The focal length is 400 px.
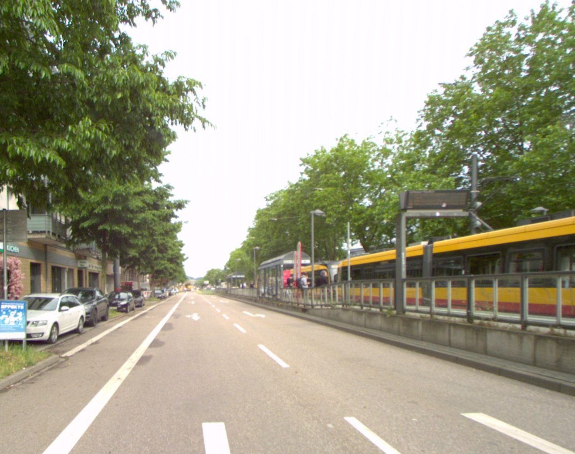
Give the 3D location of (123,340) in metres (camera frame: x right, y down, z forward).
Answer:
(-5.33, 3.63, 11.78)

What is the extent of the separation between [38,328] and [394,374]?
899cm

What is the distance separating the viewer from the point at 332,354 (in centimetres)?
955

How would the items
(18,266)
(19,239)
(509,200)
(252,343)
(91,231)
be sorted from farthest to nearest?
(509,200), (91,231), (18,266), (252,343), (19,239)

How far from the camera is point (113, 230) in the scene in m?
19.3

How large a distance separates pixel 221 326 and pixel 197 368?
8.15 meters

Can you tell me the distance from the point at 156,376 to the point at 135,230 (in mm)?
14815

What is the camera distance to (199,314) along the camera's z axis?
23.0 metres

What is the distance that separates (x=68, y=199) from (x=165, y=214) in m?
12.7

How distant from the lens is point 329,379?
6952 mm

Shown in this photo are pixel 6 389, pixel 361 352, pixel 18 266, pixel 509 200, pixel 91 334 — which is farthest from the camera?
pixel 509 200

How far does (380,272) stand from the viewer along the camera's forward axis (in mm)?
25999

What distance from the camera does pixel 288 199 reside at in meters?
57.7

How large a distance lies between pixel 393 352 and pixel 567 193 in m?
26.9

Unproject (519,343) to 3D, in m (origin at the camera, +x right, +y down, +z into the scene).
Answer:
(3.59, 1.93, 7.25)

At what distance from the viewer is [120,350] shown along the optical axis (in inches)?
392

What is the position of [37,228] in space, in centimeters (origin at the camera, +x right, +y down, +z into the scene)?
(-1324, -13, 1891)

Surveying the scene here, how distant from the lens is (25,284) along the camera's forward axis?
718 inches

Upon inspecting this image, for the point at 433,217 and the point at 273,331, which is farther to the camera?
the point at 273,331

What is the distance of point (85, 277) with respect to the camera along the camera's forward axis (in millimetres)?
29878

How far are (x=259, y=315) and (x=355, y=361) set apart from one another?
1312 cm

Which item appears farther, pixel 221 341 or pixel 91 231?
pixel 91 231

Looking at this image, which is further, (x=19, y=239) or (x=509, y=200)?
(x=509, y=200)
